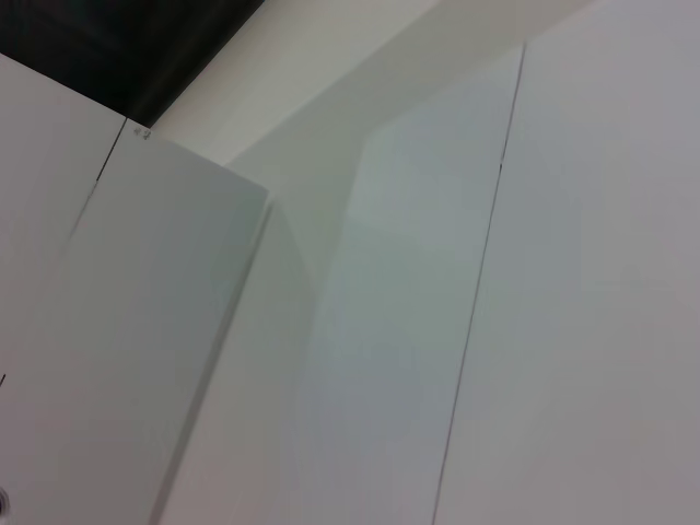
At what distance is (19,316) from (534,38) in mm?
1114

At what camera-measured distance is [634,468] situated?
0.582 meters

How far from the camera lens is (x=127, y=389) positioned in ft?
4.680

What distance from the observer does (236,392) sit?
1354 mm

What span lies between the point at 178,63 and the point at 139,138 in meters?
1.835

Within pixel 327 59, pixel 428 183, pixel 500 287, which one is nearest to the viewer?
pixel 500 287

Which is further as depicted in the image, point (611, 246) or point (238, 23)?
point (238, 23)

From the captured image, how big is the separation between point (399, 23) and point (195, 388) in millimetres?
929

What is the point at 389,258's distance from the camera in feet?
3.392

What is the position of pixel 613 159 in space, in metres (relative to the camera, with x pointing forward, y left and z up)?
(0.754, -0.289, 0.120)

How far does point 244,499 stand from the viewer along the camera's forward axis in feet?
3.692

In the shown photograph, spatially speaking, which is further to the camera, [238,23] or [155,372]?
[238,23]

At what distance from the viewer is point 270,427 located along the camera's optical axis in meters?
1.164

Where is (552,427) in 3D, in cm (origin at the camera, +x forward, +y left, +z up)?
(66.6, -19.6, -16.2)

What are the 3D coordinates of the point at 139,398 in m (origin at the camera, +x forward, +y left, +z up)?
(1.433, 0.468, -0.287)

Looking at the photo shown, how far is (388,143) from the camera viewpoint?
1.204 m

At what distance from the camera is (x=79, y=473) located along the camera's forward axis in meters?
1.349

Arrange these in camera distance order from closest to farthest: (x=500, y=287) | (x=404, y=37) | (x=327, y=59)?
(x=500, y=287), (x=404, y=37), (x=327, y=59)

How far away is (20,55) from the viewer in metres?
4.166

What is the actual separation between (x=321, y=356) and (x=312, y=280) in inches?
9.87

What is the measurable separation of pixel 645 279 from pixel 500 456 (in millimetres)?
235

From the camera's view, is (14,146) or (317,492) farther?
(14,146)

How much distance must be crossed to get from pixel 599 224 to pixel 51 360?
44.41 inches
